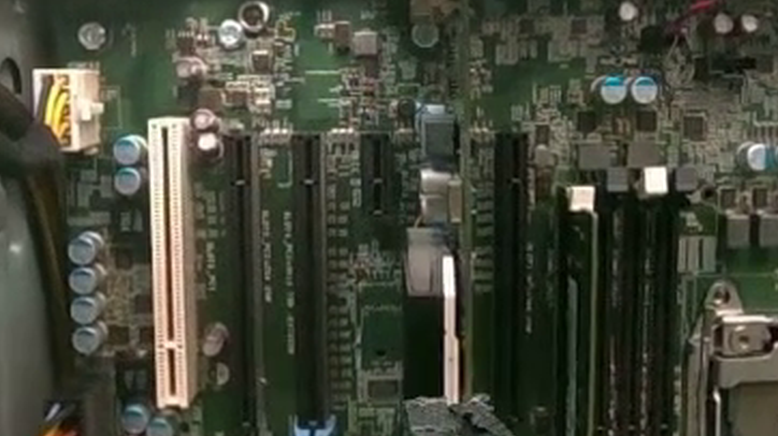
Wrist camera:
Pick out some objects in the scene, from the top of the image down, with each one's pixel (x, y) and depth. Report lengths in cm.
- blue capacitor: [645, 91]; 25.2 cm
- blue capacitor: [127, 151]; 25.0 cm
- black memory slot: [510, 179]; 25.5 cm
- blue capacitor: [127, 183]; 25.1 cm
- black memory slot: [241, 235]; 25.2 cm
- white PCI slot: [173, 250]; 24.5 cm
- black memory slot: [308, 250]; 25.4 cm
- blue capacitor: [134, 417]; 25.6 cm

